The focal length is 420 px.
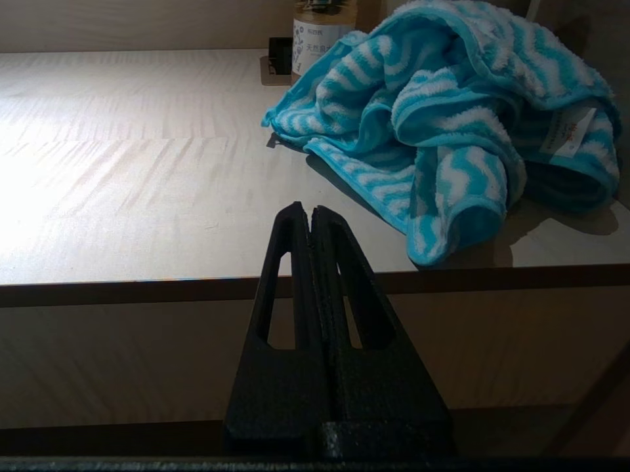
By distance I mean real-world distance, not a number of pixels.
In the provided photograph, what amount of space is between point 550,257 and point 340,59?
0.231 metres

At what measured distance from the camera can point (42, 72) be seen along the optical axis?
1.826 feet

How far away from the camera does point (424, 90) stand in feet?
0.867

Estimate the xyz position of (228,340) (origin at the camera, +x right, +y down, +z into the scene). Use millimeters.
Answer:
(-60, 73, 291)

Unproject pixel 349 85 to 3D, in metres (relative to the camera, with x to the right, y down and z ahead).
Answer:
(0.027, -0.121, 0.344)

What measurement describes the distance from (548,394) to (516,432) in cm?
6.6

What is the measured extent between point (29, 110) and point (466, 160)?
0.466 m

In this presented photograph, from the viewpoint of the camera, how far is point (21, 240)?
0.276 meters

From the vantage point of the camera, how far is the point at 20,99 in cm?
47.4

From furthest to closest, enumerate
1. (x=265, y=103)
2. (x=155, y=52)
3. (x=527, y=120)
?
(x=155, y=52)
(x=265, y=103)
(x=527, y=120)

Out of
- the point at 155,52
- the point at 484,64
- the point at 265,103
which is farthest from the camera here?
the point at 155,52

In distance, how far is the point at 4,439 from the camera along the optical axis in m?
0.337

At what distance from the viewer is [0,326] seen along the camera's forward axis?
26.0 cm

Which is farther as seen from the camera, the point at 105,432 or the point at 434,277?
the point at 105,432

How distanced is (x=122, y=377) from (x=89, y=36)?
56.0 centimetres

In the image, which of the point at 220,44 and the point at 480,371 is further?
the point at 220,44

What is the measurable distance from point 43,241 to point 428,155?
266 mm

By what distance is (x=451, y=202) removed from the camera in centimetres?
24.1

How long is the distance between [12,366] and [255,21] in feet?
1.863

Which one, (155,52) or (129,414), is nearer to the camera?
(129,414)

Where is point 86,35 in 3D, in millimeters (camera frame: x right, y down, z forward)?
(-351, -309, 620)

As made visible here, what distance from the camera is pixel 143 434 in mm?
353

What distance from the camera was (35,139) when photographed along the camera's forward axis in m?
0.396
